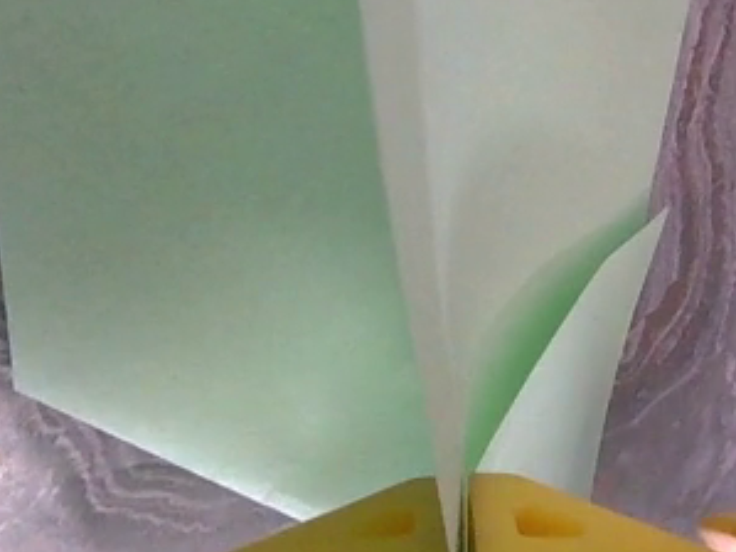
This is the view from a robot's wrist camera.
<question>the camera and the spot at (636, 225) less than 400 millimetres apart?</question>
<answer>Yep.</answer>
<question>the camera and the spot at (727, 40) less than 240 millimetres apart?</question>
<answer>Yep.</answer>
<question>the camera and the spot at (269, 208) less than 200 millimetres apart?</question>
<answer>Yep.</answer>
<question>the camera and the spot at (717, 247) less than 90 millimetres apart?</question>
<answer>Nope.</answer>
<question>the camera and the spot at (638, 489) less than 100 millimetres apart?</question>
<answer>Nope.</answer>
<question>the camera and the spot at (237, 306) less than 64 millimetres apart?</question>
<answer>Nope.</answer>
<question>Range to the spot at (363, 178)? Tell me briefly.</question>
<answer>In this image, the depth of the spot at (363, 178) is roughly 116 millimetres.</answer>
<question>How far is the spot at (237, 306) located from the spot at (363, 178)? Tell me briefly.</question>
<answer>The Euclidean distance from the spot at (237, 306) to the spot at (363, 178) measures 21 millimetres.</answer>
